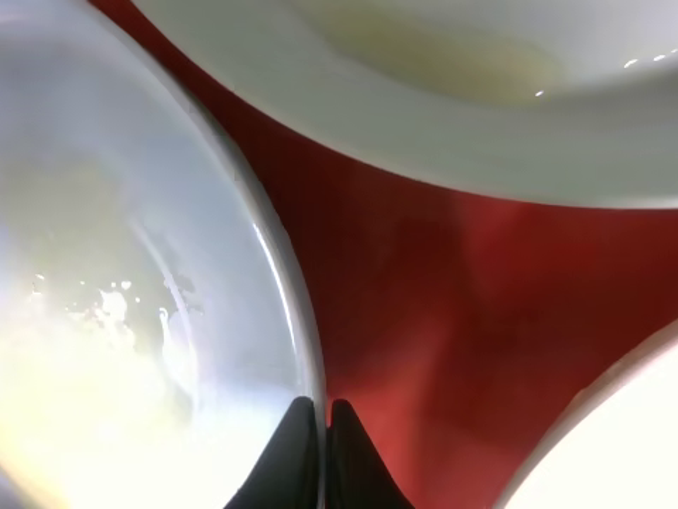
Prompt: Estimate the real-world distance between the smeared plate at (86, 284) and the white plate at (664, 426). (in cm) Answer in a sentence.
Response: The white plate at (664, 426) lies at a distance from the smeared plate at (86, 284) of about 13.0 cm.

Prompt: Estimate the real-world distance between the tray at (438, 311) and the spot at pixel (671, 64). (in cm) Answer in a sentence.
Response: The spot at pixel (671, 64) lies at a distance from the tray at (438, 311) of about 5.5 cm.

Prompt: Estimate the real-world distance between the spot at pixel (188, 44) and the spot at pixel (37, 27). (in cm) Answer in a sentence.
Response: The spot at pixel (37, 27) lies at a distance from the spot at pixel (188, 44) of about 4.4 cm.

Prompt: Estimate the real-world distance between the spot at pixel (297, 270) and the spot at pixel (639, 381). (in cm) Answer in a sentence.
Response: The spot at pixel (639, 381) lies at a distance from the spot at pixel (297, 270) of about 6.6 cm.

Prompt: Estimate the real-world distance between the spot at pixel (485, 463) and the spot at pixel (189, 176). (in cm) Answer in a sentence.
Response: The spot at pixel (189, 176) lies at a distance from the spot at pixel (485, 463) of about 8.9 cm.

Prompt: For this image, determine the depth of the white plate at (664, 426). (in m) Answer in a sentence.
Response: The distance from the camera to the white plate at (664, 426) is 0.079 m.

